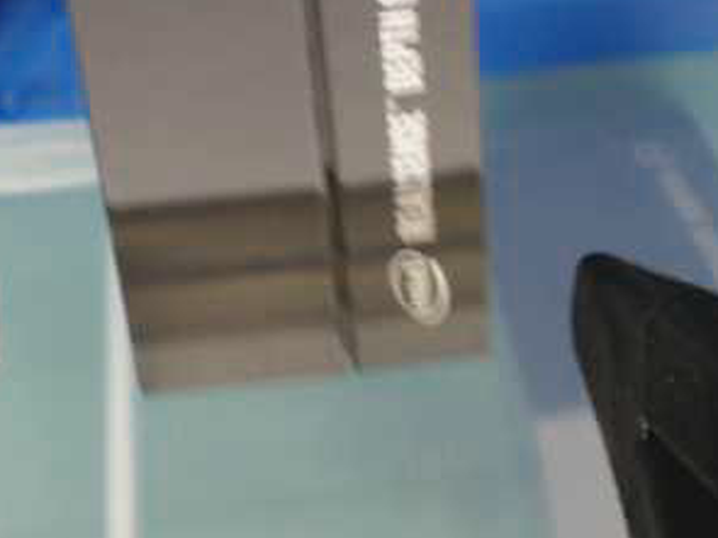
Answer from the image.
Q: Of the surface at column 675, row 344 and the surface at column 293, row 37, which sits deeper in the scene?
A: the surface at column 293, row 37
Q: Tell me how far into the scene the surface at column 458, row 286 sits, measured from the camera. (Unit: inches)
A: 8.9 inches
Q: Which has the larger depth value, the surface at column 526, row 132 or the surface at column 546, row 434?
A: the surface at column 526, row 132
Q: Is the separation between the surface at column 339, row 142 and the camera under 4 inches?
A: no
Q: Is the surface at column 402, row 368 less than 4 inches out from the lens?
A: no
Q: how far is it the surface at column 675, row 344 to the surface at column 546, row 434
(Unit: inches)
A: 3.9 inches
